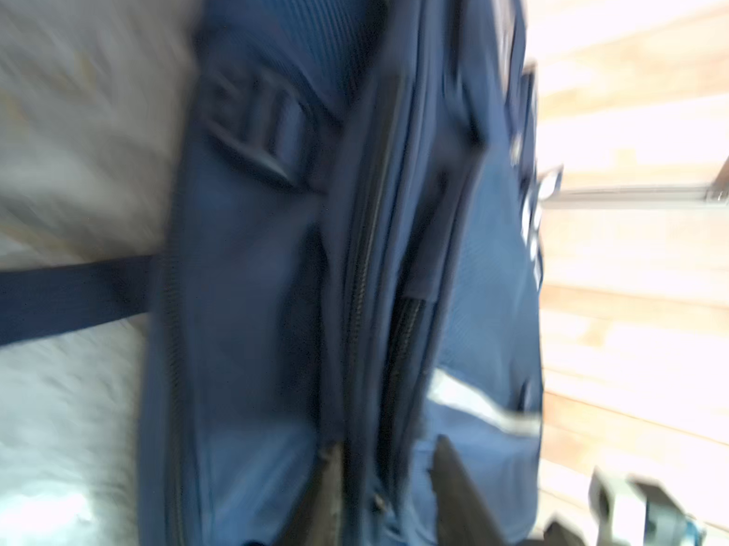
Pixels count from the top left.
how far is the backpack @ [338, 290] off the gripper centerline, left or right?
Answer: 16 millimetres to the left
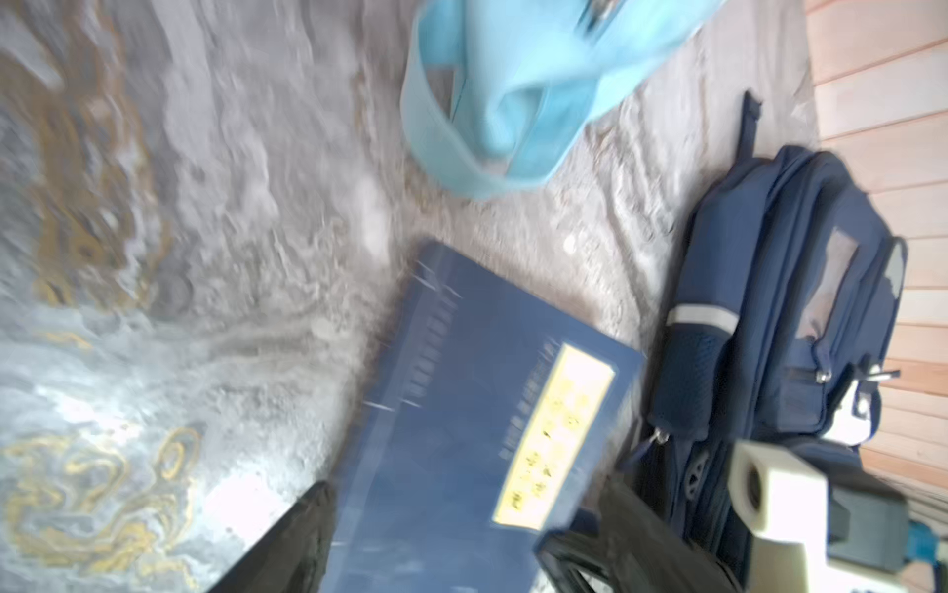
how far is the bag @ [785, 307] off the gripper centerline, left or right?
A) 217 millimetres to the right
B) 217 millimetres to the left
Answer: A)
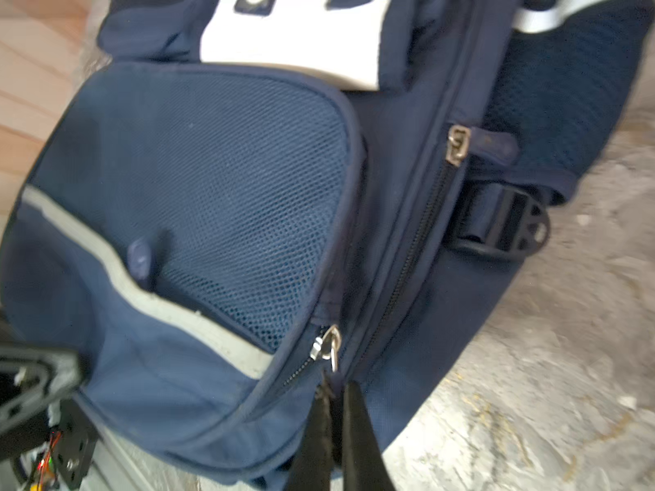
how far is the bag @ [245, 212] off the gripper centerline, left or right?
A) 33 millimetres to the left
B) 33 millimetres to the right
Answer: A)
